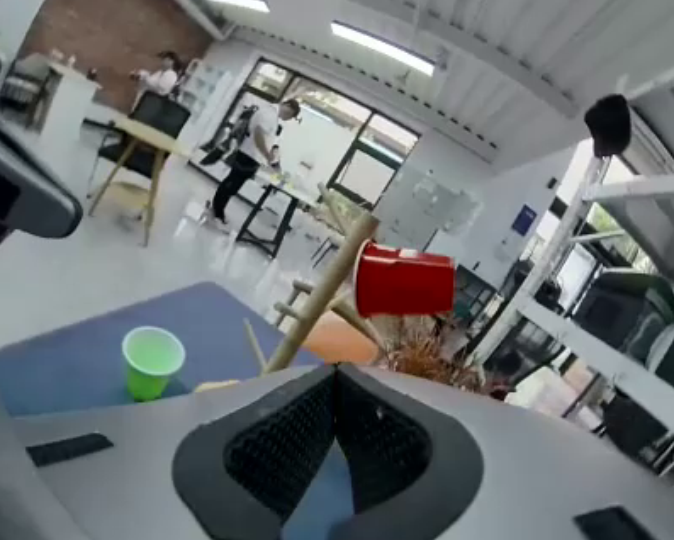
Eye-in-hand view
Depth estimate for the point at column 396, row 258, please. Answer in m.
0.20 m
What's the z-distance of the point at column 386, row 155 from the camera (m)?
3.85 m
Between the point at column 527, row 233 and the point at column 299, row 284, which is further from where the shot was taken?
the point at column 527, row 233
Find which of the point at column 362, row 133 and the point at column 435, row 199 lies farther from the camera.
the point at column 362, row 133
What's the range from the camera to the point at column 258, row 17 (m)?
2.88 m
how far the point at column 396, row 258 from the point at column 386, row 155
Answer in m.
4.16 m
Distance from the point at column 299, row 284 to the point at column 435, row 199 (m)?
3.04 m
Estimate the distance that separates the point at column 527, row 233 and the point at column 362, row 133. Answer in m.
3.11 m
